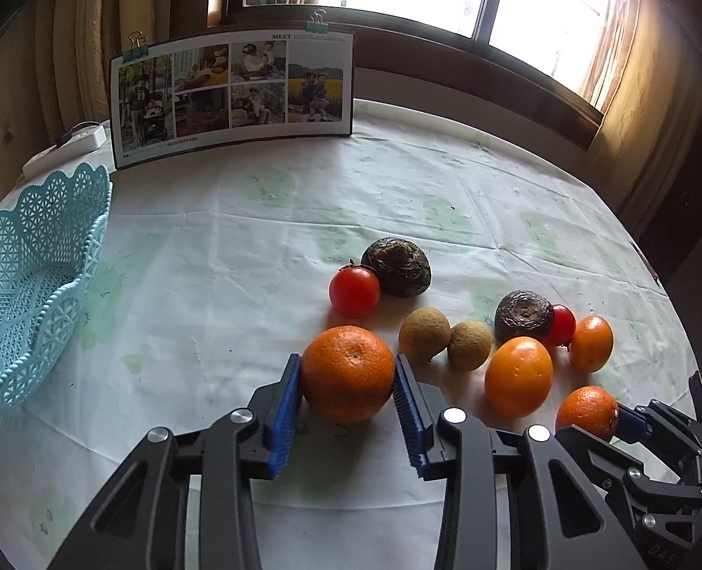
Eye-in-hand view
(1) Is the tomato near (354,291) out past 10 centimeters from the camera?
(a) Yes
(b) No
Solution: a
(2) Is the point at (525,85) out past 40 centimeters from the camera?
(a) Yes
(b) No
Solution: a
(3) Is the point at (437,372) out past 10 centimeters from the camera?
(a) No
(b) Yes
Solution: b
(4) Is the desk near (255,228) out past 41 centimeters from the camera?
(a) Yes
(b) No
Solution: b
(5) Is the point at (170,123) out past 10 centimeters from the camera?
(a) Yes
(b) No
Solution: a
